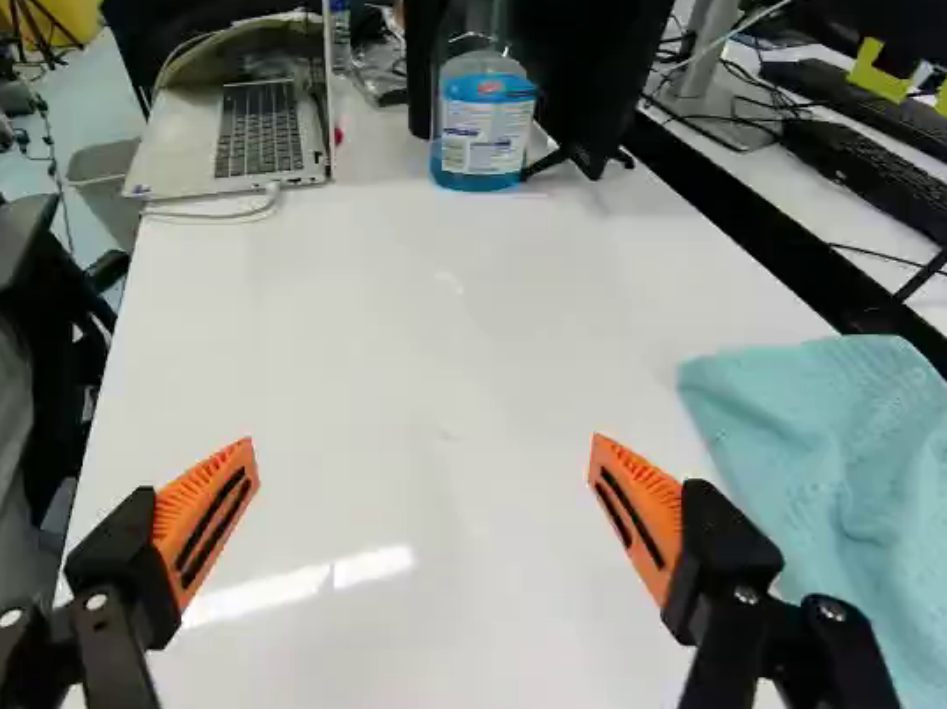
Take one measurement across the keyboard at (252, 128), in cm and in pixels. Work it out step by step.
Actual span: about 10.0 cm
Endpoints: (220, 132), (298, 124)
Span in pixels = sqrt((298 - 220)^2 + (132 - 124)^2) = 78 px
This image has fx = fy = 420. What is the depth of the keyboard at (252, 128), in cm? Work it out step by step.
Distance = focal length * actual span / span in pixels = 420 * 10.0 / 78 = 53.8 cm
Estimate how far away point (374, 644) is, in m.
0.21
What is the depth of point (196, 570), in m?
0.14
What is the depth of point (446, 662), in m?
0.21
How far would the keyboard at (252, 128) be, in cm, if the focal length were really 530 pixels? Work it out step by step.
Distance = focal length * actual span / span in pixels = 530 * 10.0 / 78 = 67.9 cm
